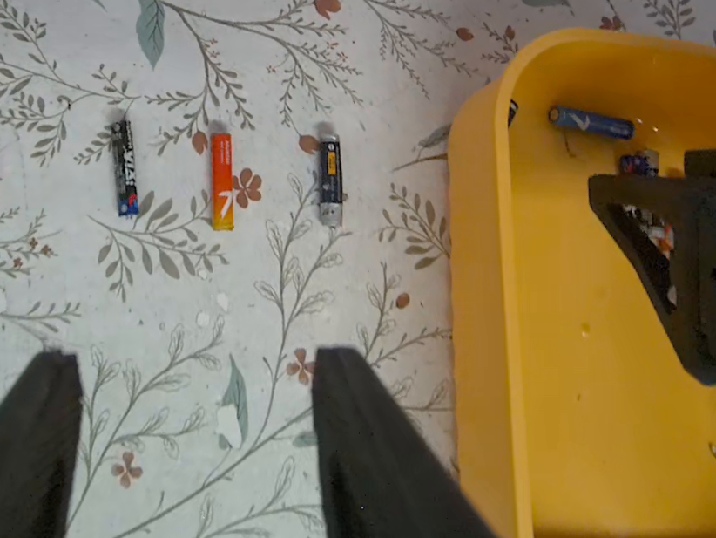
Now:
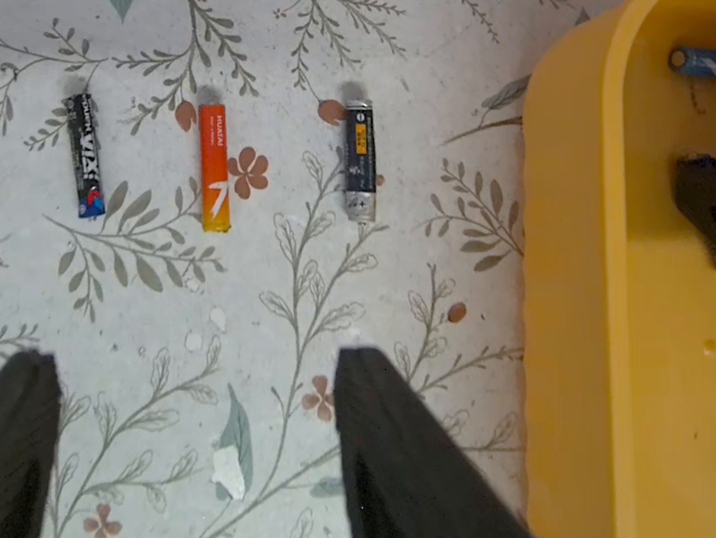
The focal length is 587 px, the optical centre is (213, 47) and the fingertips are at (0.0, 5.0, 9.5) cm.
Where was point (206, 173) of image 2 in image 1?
[215, 186]
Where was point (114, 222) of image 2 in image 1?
[143, 223]
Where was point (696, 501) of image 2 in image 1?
[579, 449]
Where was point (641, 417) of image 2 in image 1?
[538, 382]
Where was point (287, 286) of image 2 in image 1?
[275, 276]
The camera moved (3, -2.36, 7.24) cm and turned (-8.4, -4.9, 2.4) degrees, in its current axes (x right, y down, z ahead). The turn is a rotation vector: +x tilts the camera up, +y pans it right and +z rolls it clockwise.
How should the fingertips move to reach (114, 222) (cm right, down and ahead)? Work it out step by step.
In image 1: (143, 223)
Lens distortion: small
Corrected for the turn = (143, 223) rotated by (8.4, 4.9, -2.4) degrees = (200, 133)
Parallax in y = 133 − 222 = -89 px
Pixels from centre = 133 − 47 = 86 px
Depth = (focal length × move down − pixels from centre × move ahead) / parallax = (587 × (-2.36) − 86 × 7.24) / (-89) = (-1385.32 − 622.64) / (-89) = -2007.96 / (-89) = 22.6 cm
Right of the camera ≈ -3.8 cm
Down from the camera ≈ 6.3 cm
From the fingertips = (right, down, depth) − fingertips = (-3.8, 6.3, 22.6) − (0.0, 5.0, 9.5) = (-3.8, 1.3, 13.1) cm
Between the fingers? no
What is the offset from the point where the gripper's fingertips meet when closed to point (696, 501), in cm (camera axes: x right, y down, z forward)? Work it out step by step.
In image 1: (579, 449)
Lens distortion: small
Corrected for the turn = (579, 449) rotated by (8.4, 4.9, -2.4) degrees = (632, 336)
Parallax in y = 336 − 501 = -165 px
Pixels from centre = 336 − 47 = 289 px
Depth = (focal length × move down − pixels from centre × move ahead) / parallax = (587 × (-2.36) − 289 × 7.24) / (-165) = (-1385.32 − 2092.36) / (-165) = -3477.68 / (-165) = 21.1 cm
Right of the camera ≈ 17.5 cm
Down from the camera ≈ 15.3 cm
From the fingertips = (right, down, depth) − fingertips = (17.5, 15.3, 21.1) − (0.0, 5.0, 9.5) = (17.5, 10.3, 11.6) cm
Between the fingers? no
